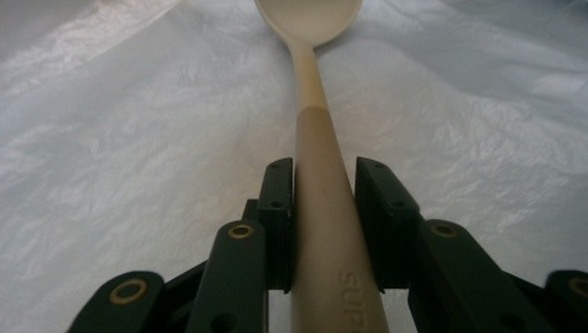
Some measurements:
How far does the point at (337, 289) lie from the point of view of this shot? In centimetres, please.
6.5 centimetres.
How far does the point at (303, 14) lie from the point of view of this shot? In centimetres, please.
24.0 centimetres.
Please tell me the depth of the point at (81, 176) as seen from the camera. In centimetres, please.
16.1 centimetres.
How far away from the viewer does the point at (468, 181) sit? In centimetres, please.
15.2 centimetres.
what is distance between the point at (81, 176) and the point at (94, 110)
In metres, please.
0.058 metres.
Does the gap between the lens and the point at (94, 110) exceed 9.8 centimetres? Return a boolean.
True
